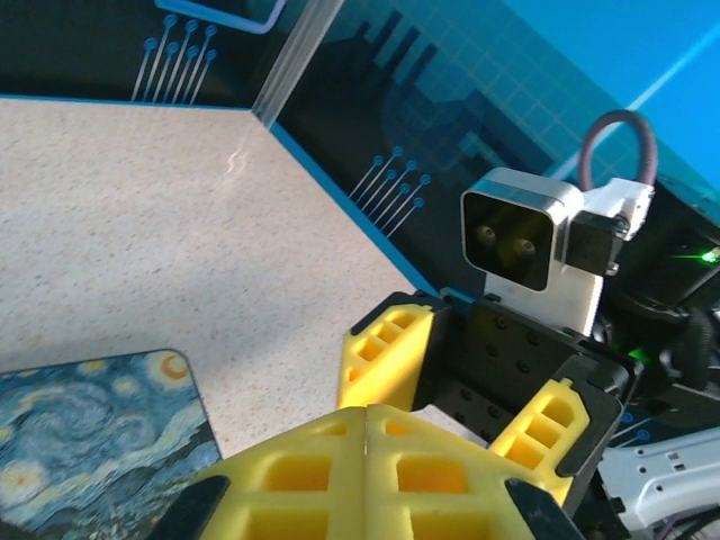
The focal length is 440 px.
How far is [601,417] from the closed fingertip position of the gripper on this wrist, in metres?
0.102

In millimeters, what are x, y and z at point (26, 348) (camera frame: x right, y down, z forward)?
(-270, 64, 350)

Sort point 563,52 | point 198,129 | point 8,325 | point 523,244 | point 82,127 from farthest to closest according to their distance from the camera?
point 198,129, point 563,52, point 82,127, point 8,325, point 523,244

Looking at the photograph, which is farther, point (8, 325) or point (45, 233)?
point (45, 233)

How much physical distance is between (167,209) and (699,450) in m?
0.619

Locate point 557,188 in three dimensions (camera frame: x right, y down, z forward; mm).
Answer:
(75, -31, 166)

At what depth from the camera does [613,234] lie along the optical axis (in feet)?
0.508

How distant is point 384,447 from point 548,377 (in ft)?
0.469

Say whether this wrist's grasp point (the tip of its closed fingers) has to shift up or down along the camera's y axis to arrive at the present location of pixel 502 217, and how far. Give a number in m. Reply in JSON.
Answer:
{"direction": "up", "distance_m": 0.055}

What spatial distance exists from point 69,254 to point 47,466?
244mm

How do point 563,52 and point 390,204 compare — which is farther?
point 390,204

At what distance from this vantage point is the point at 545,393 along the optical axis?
0.529 feet

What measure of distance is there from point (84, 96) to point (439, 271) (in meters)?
0.624

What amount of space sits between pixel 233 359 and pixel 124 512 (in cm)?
21.0

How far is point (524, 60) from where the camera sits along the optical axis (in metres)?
0.658

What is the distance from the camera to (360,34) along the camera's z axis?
774mm

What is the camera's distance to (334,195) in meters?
0.844

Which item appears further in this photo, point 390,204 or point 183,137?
point 390,204

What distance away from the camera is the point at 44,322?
1.218 ft

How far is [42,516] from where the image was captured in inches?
9.15

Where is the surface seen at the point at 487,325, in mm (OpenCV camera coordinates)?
(60, 26, 204)

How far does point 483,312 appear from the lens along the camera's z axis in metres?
0.205

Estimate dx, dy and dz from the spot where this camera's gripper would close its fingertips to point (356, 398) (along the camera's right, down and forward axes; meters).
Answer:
(-0.003, 0.019, 0.087)

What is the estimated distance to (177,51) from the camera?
660 mm

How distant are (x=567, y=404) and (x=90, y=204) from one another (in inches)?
20.05

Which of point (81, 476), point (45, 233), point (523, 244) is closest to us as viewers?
point (523, 244)

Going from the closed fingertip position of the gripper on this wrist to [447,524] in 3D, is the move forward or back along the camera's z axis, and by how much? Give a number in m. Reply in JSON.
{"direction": "back", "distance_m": 0.035}
